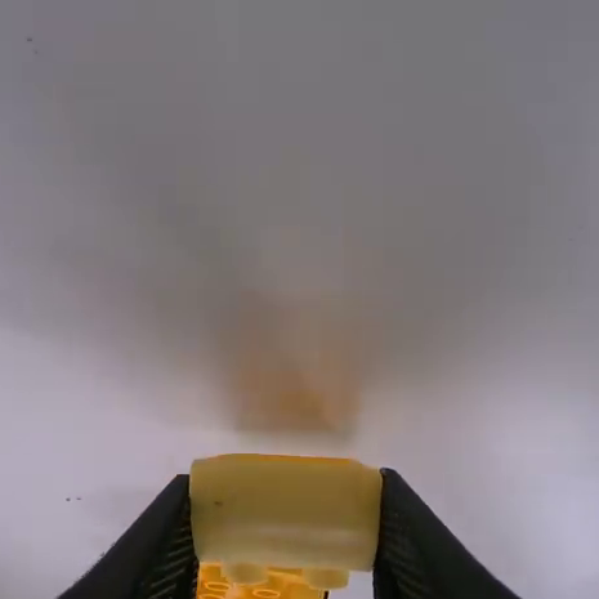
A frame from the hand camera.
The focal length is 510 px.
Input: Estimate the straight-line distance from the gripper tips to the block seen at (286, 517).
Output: 1.4 centimetres
